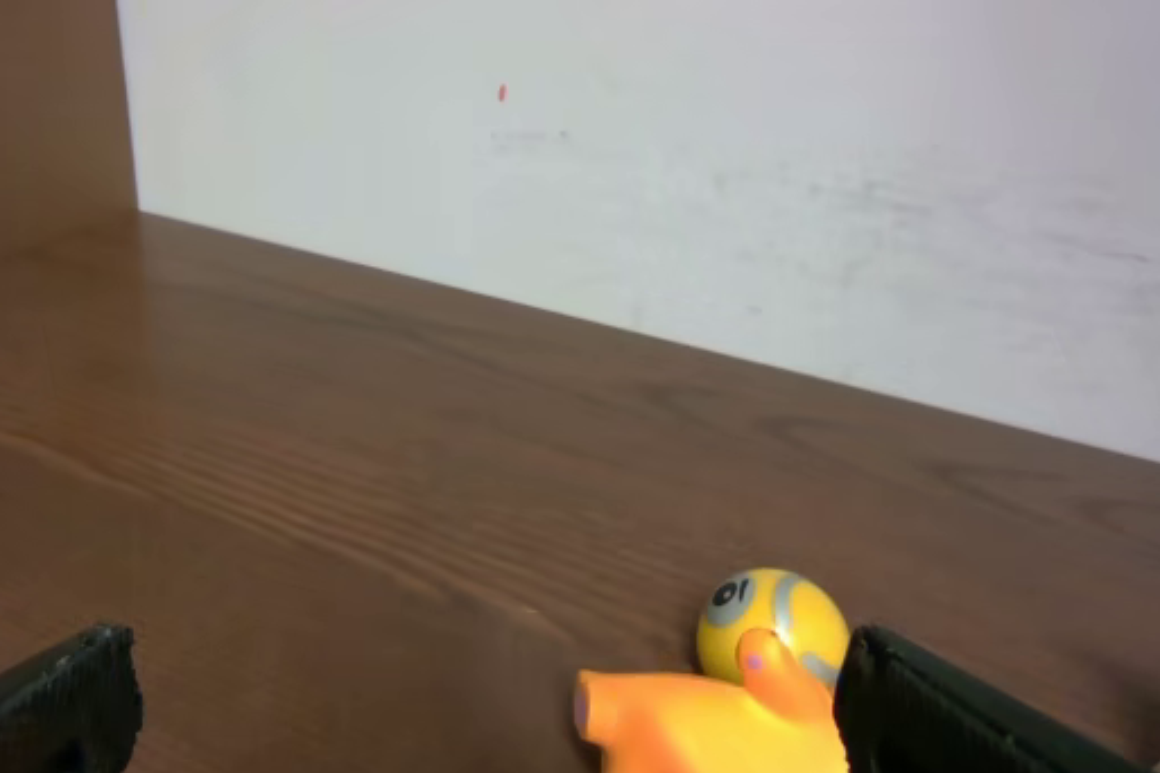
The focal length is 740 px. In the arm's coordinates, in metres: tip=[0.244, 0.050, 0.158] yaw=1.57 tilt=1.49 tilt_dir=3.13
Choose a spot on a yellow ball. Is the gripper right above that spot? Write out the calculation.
Yellow ball: pixel (767, 597)
Spot straight below the gripper: below the picture
Gap right in the picture ≈ 0.128 m
Gap up in the picture ≈ 0.141 m
Picture right, in the arm's axes = (cos(yaw), sin(yaw)) = (cos(1.57), sin(1.57)) = (0.001, 1.000)
Picture up, in the arm's axes = (-sin(yaw), cos(yaw)) = (-1.000, 0.001)
Move = gap right × picture right + gap up × picture up = 0.128 × (0.001, 1.000) + 0.141 × (-1.000, 0.001) = (-0.141, 0.128) m
New position = tip + move = (0.244, 0.050) + (-0.141, 0.128) = (0.103, 0.178) m
Length of the move = √((-0.141)² + 0.128²) = 0.190 m
Lined up (within 0.02 m)? 0.190 ≥ 0.02, so no
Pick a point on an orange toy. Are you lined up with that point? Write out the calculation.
Orange toy: pixel (722, 747)
Spot straight below the gripper: below the picture
Gap right in the picture ≈ 0.087 m
Gap up in the picture ≈ 0.068 m
Picture right, in the arm's axes = (cos(yaw), sin(yaw)) = (cos(1.57), sin(1.57)) = (0.001, 1.000)
Picture up, in the arm's axes = (-sin(yaw), cos(yaw)) = (-1.000, 0.001)
Move = gap right × picture right + gap up × picture up = 0.087 × (0.001, 1.000) + 0.068 × (-1.000, 0.001) = (-0.068, 0.087) m
New position = tip + move = (0.244, 0.050) + (-0.068, 0.087) = (0.176, 0.137) m
Length of the move = √((-0.068)² + 0.087²) = 0.110 m
Lined up (within 0.02 m)? 0.110 ≥ 0.02, so no
